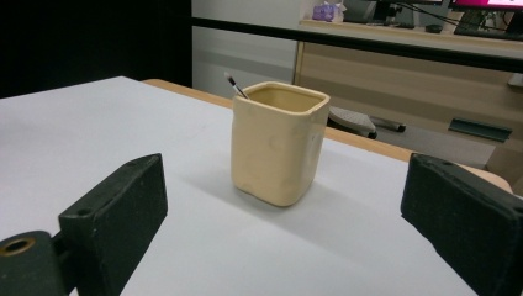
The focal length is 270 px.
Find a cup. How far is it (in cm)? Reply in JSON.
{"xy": [278, 141], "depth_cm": 24.0}
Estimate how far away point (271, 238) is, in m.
0.242
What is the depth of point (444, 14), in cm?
146.3
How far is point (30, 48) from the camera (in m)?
1.016
